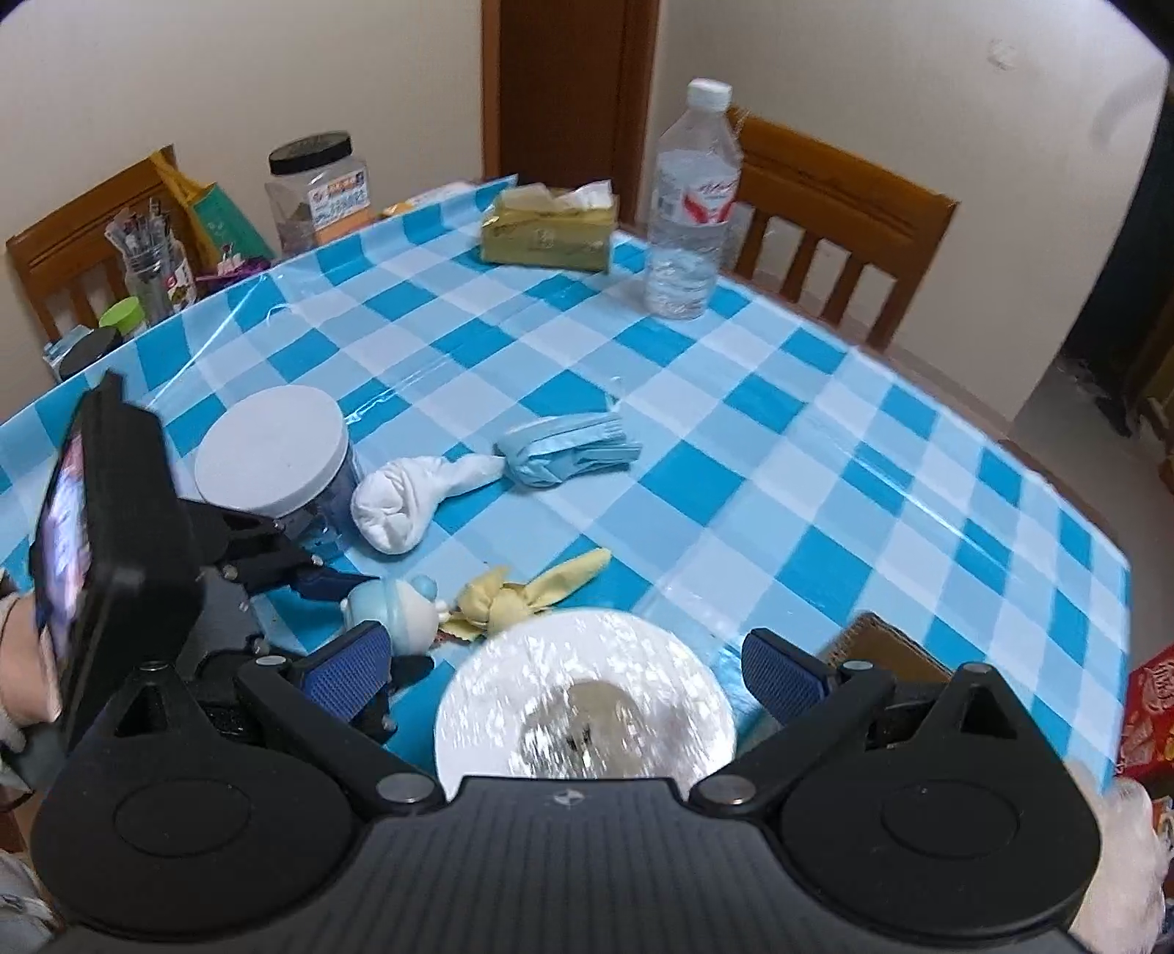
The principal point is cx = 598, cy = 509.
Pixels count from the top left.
Locate the blue face mask in 3D relative to the camera. Output x, y, z in m, where the axes are x right, y down, z forward.
Answer: -0.016, -0.032, 0.334
Estimate the camera-relative 3D coordinates of the white lid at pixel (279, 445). Units: m. Axes: x right, y down, z forward.
Answer: -0.166, -0.033, 0.280
